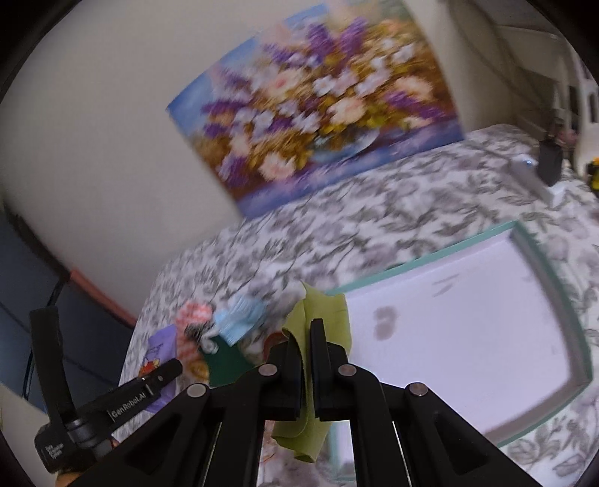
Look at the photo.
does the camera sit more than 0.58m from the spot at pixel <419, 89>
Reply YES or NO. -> NO.
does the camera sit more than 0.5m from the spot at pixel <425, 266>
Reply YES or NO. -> NO.
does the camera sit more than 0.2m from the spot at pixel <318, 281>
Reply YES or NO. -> YES.
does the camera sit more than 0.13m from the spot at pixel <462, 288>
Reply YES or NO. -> YES.
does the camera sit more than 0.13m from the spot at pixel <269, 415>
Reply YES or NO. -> NO.
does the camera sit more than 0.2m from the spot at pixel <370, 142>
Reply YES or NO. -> YES.
